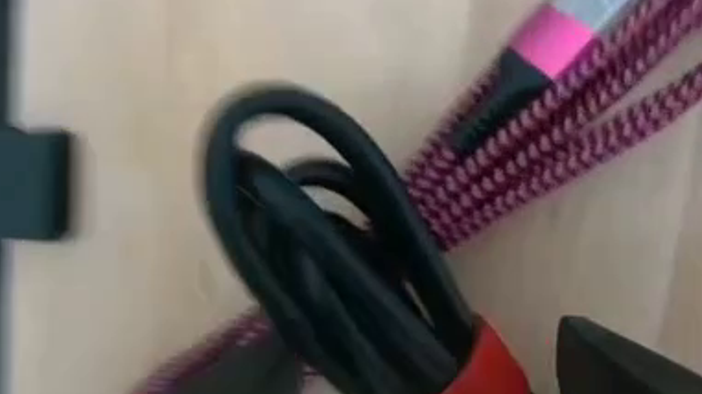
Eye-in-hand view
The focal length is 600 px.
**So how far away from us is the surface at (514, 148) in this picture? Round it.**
Roughly 0.11 meters.

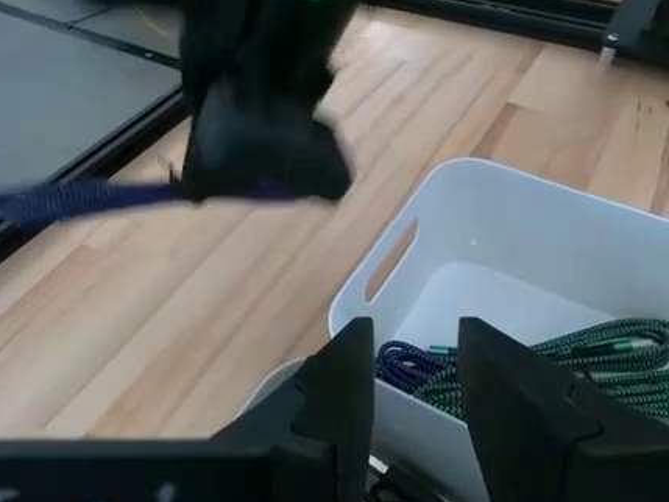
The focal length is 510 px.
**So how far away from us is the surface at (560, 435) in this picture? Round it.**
Roughly 0.06 meters.

